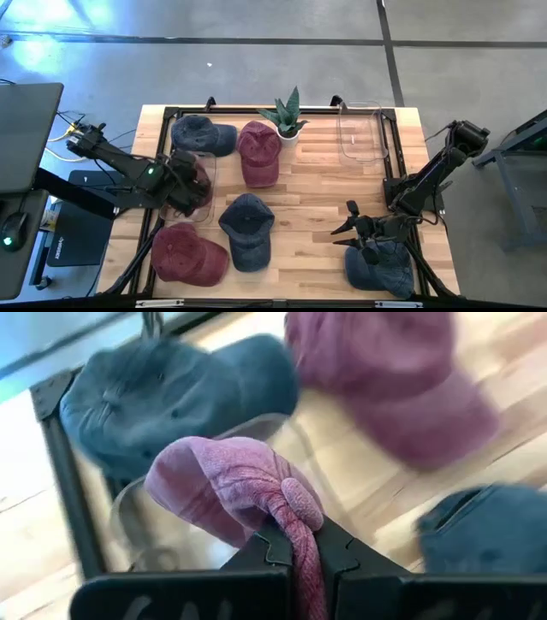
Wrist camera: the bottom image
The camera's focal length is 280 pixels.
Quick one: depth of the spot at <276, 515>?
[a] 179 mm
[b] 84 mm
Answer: b
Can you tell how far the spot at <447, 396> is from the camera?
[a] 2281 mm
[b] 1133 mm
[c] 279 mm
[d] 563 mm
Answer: c
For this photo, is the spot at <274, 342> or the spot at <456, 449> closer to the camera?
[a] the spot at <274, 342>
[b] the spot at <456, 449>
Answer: b
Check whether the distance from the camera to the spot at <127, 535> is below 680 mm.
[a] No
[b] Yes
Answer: b
